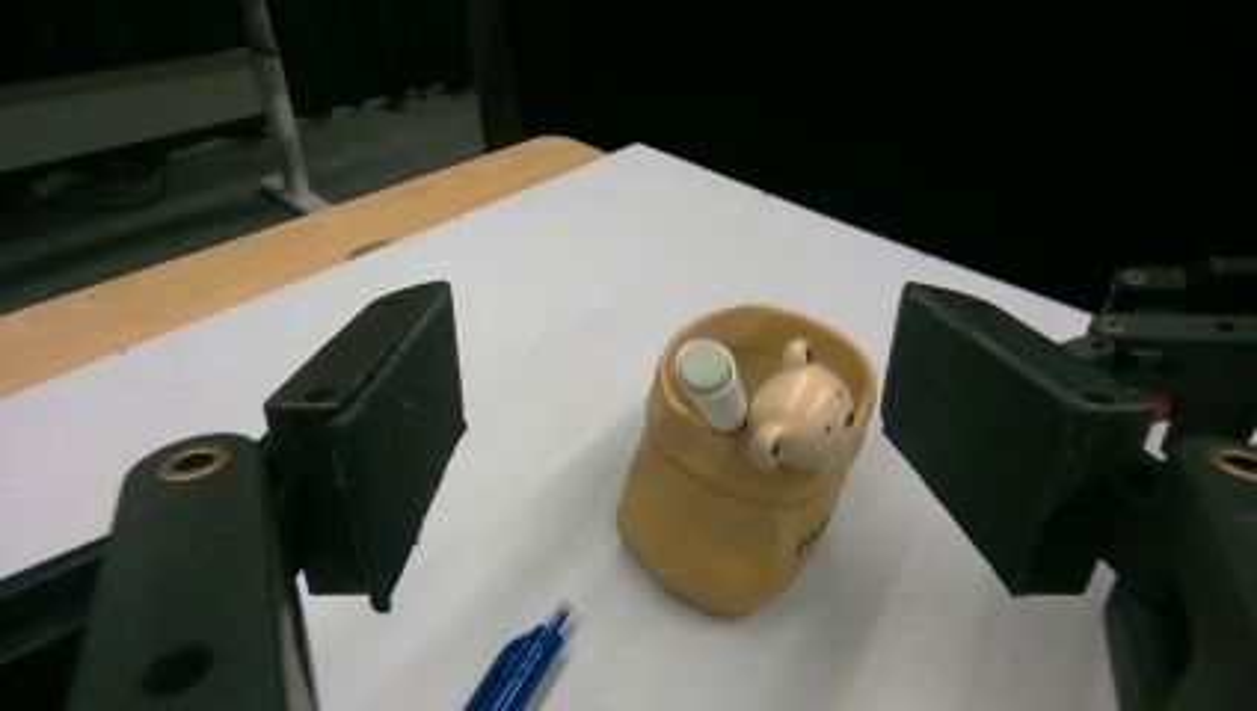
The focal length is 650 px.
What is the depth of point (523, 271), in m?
0.38
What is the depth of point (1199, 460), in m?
0.07
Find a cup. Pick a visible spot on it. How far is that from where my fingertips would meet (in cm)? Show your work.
Where the fingertips would meet: at (656, 328), depth ≈ 10.8 cm
Cup: at (742, 490), depth ≈ 18.8 cm
Forward = object depth − fingertip depth = 18.8 − 10.8 = 8.0 cm
Right of the fingertips ≈ 2.9 cm
Down from the fingertips ≈ 4.4 cm
Distance = √(forward² + right² + down²) = √(8.0² + 2.9² + 4.4²) = 9.6 cm
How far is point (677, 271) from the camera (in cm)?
39.9
